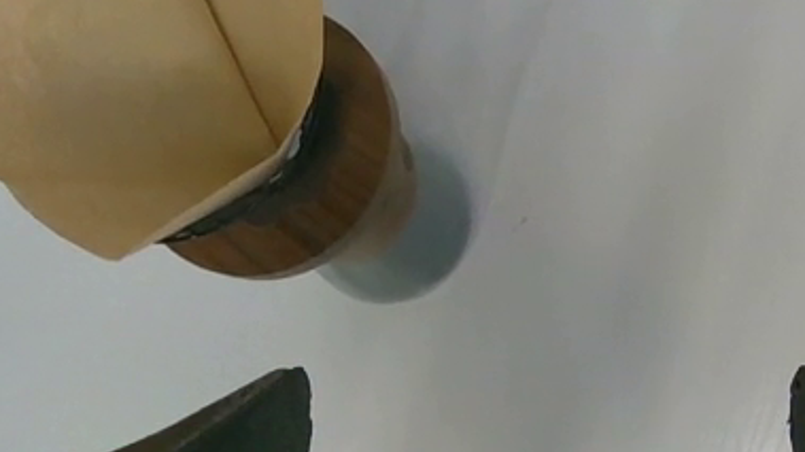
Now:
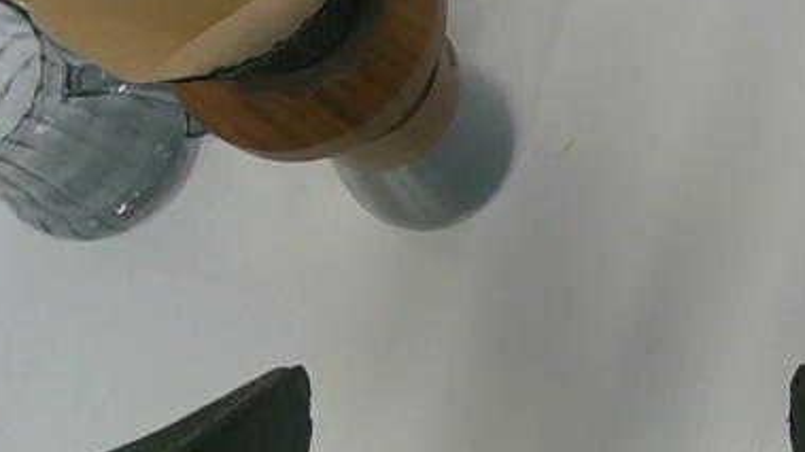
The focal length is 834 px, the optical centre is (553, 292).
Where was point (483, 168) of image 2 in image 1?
[442, 243]
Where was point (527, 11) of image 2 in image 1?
[484, 90]
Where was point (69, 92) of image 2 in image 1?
hidden
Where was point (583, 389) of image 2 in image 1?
out of view
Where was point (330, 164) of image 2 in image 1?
hidden
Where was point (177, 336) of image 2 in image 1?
[152, 403]
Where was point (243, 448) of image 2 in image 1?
on the gripper
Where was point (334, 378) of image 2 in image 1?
hidden
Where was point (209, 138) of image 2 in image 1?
hidden
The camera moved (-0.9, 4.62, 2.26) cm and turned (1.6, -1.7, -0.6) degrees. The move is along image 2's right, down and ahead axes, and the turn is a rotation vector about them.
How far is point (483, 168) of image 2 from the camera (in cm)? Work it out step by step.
Same point in image 1: (442, 243)
Lens distortion: small
With the camera's turn undone = (442, 243) rotated by (-1.6, 1.7, 0.6) degrees = (468, 265)
Shift in y = 265 - 168 = 97 px
Pixels from centre = 265 - 292 = -27 px
Depth = (focal length * move down - pixels from centre * move ahead) / shift = (834 * 4.62 - (-27) * 2.26) / 97 = (3853.08 - (-61.02)) / 97 = 3914.1 / 97 = 40.4 cm
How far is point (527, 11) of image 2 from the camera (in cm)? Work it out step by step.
Same point in image 1: (484, 90)
Lens distortion: small
With the camera's turn undone = (484, 90) rotated by (-1.6, 1.7, 0.6) degrees = (511, 114)
Shift in y = 114 - 11 = 103 px
Pixels from centre = 114 - 292 = -178 px
Depth = (focal length * move down - pixels from centre * move ahead) / shift = (834 * 4.62 - (-178) * 2.26) / 103 = (3853.08 - (-402.28)) / 103 = 4255.36 / 103 = 41.3 cm
